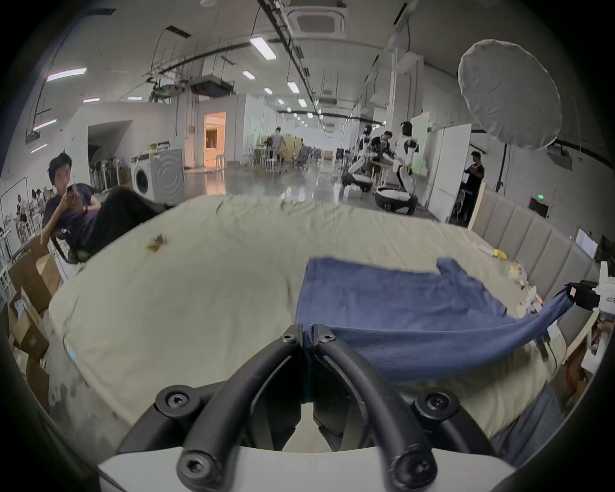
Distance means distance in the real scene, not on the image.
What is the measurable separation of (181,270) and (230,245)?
178 mm

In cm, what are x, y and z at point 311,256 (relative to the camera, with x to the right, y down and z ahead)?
(1.0, 2.9, 54.1)

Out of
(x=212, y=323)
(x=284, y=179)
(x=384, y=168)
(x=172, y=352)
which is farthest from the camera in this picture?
(x=284, y=179)

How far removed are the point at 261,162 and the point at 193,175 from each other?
232.3 centimetres

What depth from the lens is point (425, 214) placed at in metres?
2.98

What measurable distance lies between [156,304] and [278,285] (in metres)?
0.30

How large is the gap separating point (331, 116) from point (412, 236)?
23.472 ft

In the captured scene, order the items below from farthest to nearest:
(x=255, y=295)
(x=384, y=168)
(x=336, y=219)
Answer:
1. (x=384, y=168)
2. (x=336, y=219)
3. (x=255, y=295)

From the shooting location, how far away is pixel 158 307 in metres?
0.30

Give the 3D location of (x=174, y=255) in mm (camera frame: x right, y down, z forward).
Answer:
(-415, 27, 469)

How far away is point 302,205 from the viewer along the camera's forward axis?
97.9 cm

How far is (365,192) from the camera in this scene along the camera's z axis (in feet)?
12.62

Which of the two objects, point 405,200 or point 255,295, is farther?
point 405,200

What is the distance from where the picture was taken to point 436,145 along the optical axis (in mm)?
2746

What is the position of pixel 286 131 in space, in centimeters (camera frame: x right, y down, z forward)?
(-85.2, -460.4, 634.7)

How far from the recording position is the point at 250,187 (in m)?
3.68

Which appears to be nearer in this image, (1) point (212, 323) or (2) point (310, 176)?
(1) point (212, 323)

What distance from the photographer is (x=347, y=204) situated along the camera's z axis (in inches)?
118.16

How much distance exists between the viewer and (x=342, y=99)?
18.798ft

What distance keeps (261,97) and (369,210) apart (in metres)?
7.94

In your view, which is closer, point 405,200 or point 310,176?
point 405,200

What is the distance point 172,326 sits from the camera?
10.73 inches

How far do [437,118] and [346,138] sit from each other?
3648 mm
